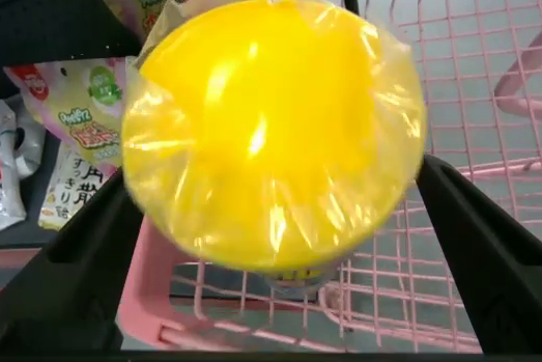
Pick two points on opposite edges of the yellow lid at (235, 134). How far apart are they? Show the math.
Physical size ~ 7.0 cm
Edges: (122, 134), (424, 134)
Size in the image = 424 - 122 = 302 px
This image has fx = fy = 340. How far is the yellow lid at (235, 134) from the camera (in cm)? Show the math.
Depth = focal length * physical size / size in the image = 340 * 7.0 / 302 = 7.9 cm
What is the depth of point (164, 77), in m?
0.082
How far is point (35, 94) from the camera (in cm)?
35.4
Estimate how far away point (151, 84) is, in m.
0.082
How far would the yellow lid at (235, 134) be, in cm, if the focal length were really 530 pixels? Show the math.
Depth = focal length * physical size / size in the image = 530 * 7.0 / 302 = 12.3 cm
